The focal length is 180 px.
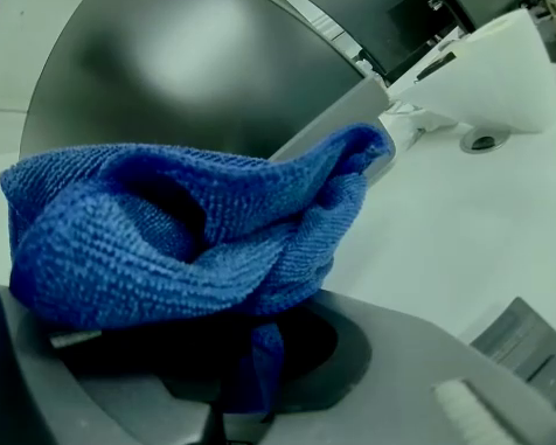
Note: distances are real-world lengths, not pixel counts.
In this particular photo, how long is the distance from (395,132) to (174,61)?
21.04 inches

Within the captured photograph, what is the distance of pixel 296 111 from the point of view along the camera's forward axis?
334mm

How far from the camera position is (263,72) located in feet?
1.01

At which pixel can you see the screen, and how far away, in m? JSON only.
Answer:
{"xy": [176, 63], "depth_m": 0.269}

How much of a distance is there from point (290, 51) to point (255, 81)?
0.13 meters

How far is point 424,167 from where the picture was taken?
19.7 centimetres

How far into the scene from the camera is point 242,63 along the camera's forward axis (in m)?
0.30

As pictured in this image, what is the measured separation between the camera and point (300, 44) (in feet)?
1.00

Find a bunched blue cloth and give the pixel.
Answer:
(166, 228)

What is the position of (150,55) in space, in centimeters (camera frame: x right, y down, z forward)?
(-30.9, -39.0, 24.7)

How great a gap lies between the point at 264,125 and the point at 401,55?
0.46 metres

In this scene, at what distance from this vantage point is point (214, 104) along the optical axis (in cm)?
30.6

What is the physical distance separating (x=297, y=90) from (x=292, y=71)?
5.2 centimetres

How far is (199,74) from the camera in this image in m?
0.29

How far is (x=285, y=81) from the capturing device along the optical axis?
319 mm

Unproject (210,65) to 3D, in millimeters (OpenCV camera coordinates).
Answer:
(-149, -345, 285)
